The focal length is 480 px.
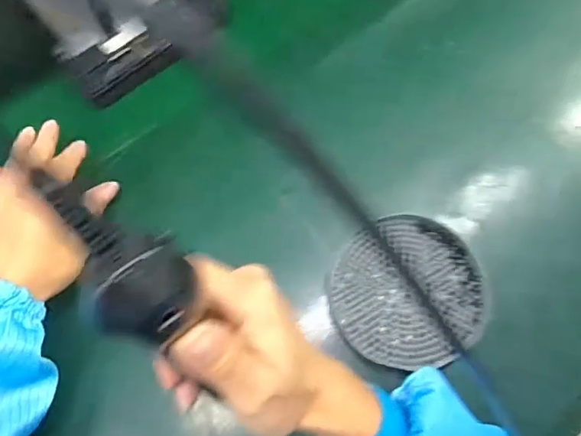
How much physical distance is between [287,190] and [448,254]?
0.178 metres

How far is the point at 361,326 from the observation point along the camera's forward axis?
0.356m

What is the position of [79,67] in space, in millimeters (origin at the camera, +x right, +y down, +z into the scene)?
(-188, -134, 427)

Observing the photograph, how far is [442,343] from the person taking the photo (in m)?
0.342

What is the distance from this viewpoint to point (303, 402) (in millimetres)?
237

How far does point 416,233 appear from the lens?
1.218 ft

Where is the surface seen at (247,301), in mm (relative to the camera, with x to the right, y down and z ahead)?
(-21, 40, 229)

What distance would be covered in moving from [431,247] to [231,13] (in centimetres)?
27.5

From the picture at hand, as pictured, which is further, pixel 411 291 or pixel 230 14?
pixel 230 14

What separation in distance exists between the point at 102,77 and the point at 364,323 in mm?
306

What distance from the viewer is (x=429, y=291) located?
36.3 cm

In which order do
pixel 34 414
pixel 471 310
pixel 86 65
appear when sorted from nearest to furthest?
pixel 34 414
pixel 471 310
pixel 86 65

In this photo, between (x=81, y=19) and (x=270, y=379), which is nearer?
(x=270, y=379)

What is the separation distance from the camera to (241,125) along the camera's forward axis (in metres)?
0.465

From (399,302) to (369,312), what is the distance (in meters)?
0.024

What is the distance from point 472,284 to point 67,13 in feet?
1.388

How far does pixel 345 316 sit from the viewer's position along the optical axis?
35.8cm

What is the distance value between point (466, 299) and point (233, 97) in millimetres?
274

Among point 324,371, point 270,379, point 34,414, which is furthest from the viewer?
point 34,414

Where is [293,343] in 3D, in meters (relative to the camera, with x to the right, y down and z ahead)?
(0.002, 0.062, 0.237)

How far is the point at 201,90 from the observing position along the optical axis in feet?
1.467

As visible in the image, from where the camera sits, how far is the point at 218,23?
438mm

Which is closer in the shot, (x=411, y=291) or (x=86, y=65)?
(x=411, y=291)
